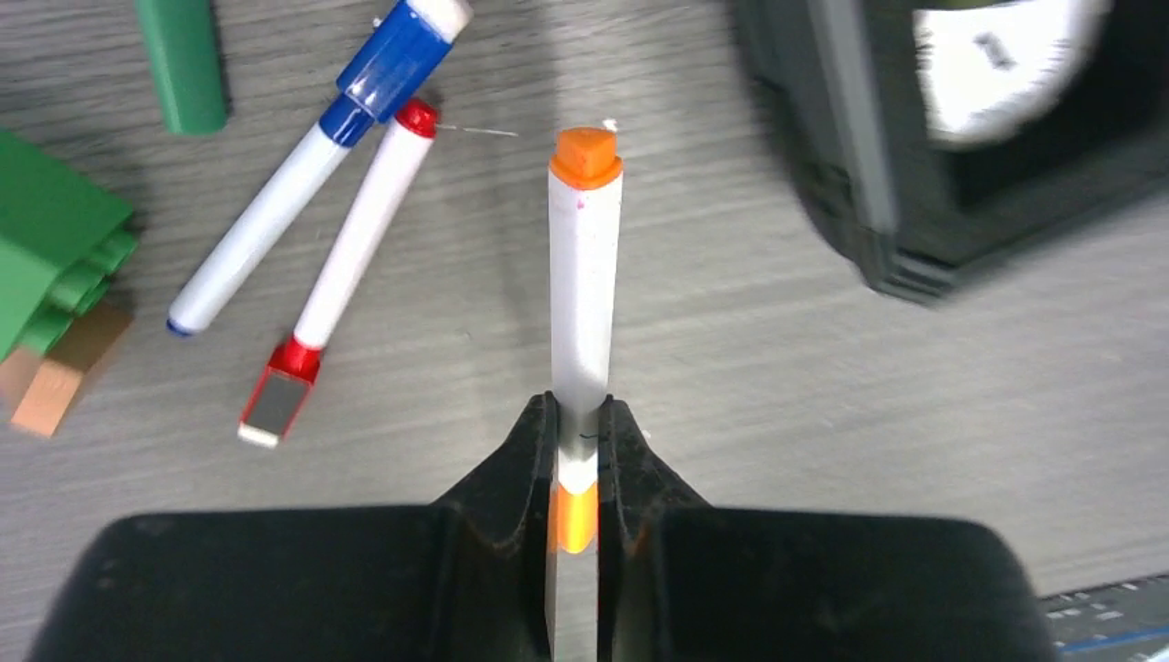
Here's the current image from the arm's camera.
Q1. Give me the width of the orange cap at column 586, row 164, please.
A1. Around 1.1 centimetres.

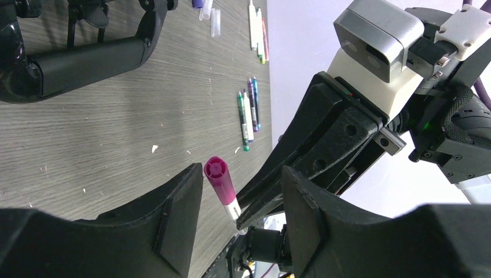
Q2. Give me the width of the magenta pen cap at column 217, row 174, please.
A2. Around 1.1 centimetres.

